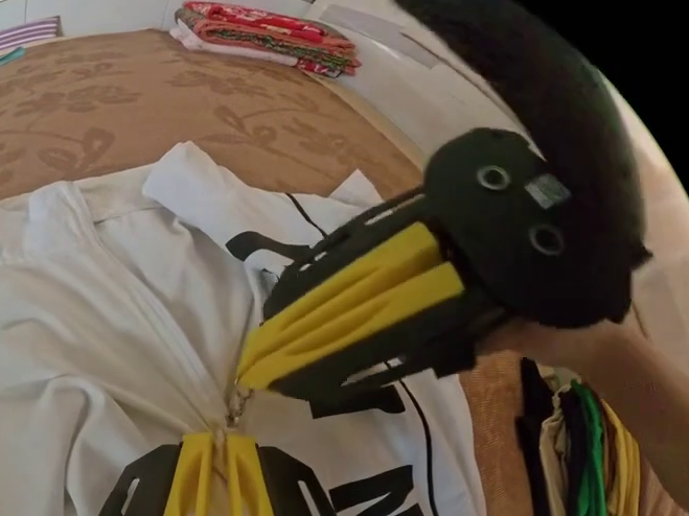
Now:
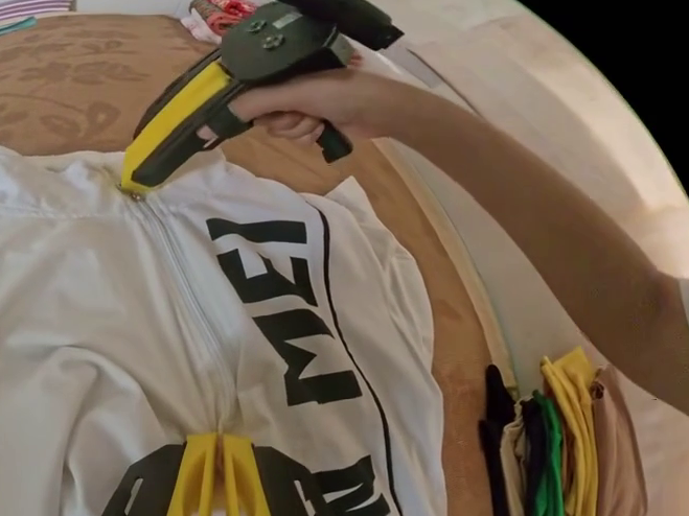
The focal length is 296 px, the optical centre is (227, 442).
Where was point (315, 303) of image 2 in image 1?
moved
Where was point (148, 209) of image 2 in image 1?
moved
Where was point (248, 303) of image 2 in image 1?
moved
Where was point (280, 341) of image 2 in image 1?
moved
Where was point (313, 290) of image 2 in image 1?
moved
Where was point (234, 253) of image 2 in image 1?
moved
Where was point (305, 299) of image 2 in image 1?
moved
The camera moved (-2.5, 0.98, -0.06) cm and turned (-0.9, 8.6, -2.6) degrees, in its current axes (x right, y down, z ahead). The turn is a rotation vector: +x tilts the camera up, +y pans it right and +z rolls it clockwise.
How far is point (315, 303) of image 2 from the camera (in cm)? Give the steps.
Match in image 1: it moved, so can't triangulate
Estimated depth ~ 22.4 cm
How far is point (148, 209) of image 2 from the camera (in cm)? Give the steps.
Match in image 1: it moved, so can't triangulate
Estimated depth ~ 18.0 cm
